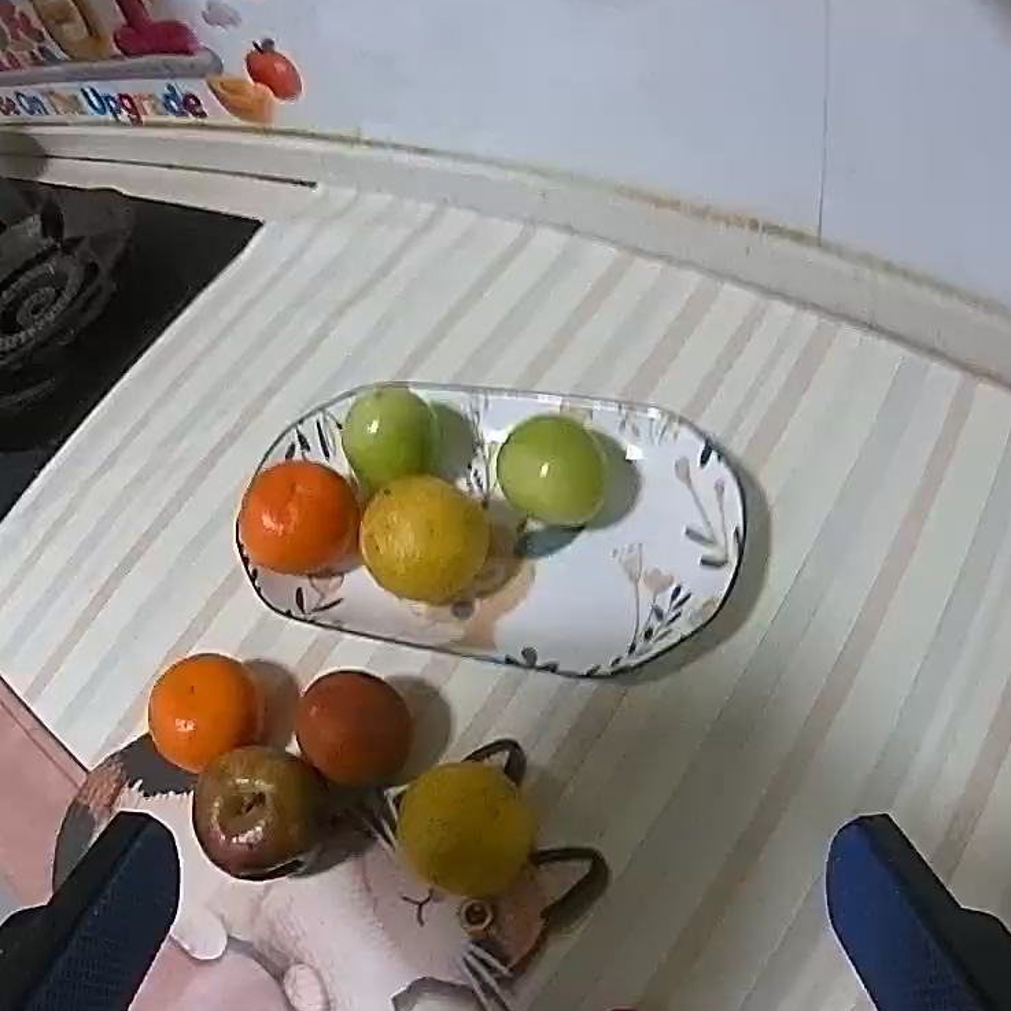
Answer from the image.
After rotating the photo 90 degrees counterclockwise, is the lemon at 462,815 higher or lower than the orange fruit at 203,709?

higher

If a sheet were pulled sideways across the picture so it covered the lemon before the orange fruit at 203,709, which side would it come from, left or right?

right

